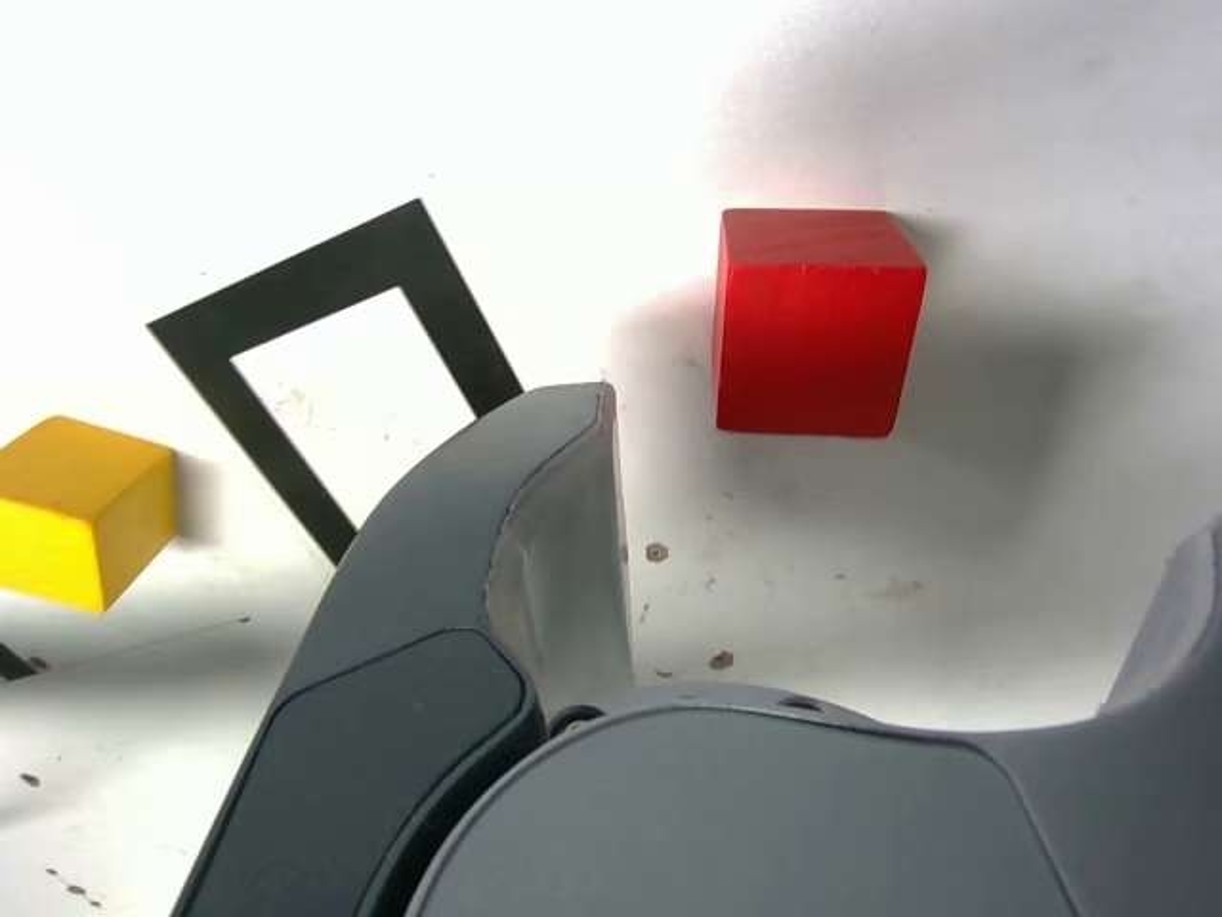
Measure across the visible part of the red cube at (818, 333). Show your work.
True size ≈ 5.3 cm
Endpoints: (814, 434), (825, 210)
Apparent size = √((825 − 814)² + (434 − 210)²) = 224 px
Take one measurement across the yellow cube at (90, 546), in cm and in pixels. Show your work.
True size ≈ 6.0 cm
Endpoints: (90, 425), (90, 612)
Apparent size = 612 − 425 = 187 px
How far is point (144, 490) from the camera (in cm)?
23.4
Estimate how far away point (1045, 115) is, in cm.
16.6
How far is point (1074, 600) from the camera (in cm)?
24.1
